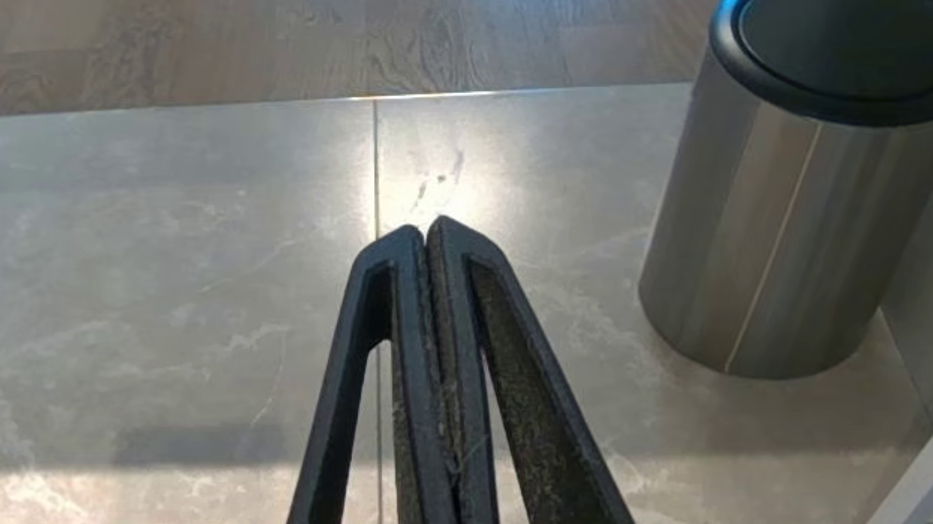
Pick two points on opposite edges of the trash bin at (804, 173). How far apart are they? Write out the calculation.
Real size: about 18.8 cm
Endpoints: (688, 119), (913, 225)
Size in the image = sqrt((913 - 688)^2 + (225 - 119)^2) = 249 px
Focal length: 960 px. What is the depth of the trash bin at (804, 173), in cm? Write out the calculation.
Depth = focal length * real size / size in the image = 960 * 18.8 / 249 = 72.5 cm
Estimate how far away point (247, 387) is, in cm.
86.1
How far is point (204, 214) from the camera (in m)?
1.004
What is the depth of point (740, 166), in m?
0.706
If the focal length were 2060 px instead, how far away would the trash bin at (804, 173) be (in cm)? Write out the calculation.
Depth = focal length * real size / size in the image = 2060 * 18.8 / 249 = 155.5 cm
